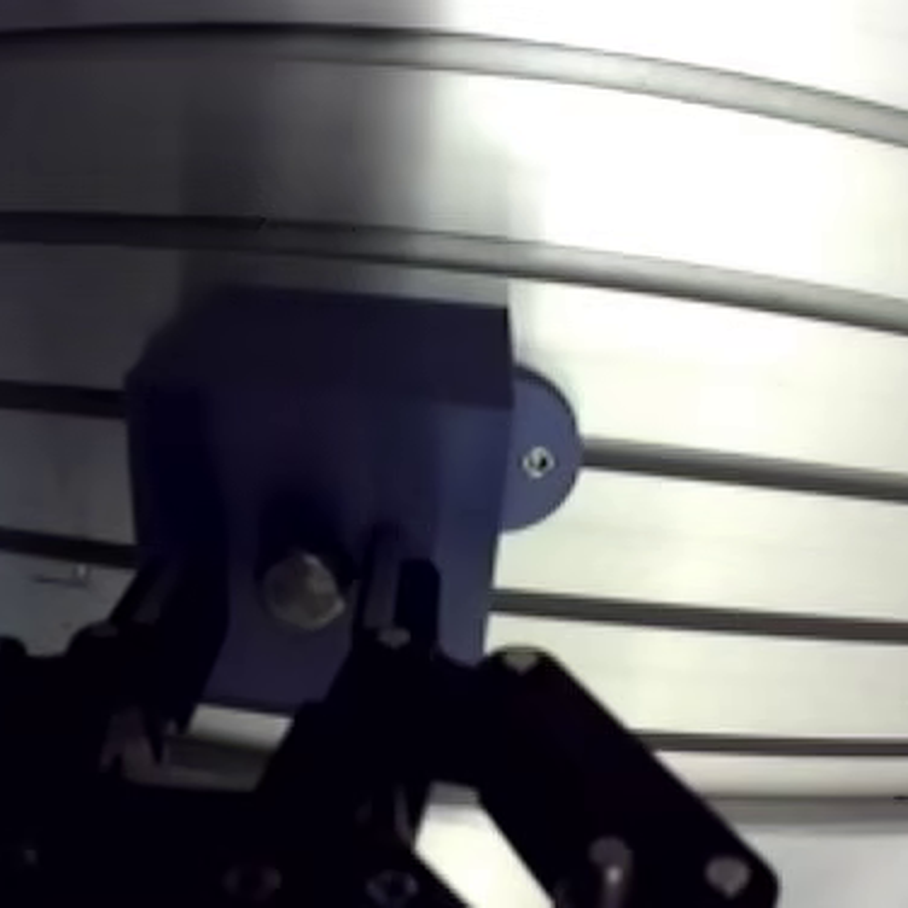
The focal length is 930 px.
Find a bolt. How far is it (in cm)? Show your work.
Location: (303, 595)
Edge pixels: (278, 560), (325, 624)
Apparent span = √((325 - 278)² + (624 - 560)²) = 79 px
Physical span ≈ 1.6 cm
Depth = focal length · physical span / apparent span = 930 · 1.6 / 79 = 18.8 cm
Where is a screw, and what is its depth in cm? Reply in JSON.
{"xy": [539, 462], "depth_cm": 23.8}
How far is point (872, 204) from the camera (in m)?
0.212
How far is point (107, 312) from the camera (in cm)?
23.3
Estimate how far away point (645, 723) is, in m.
0.287
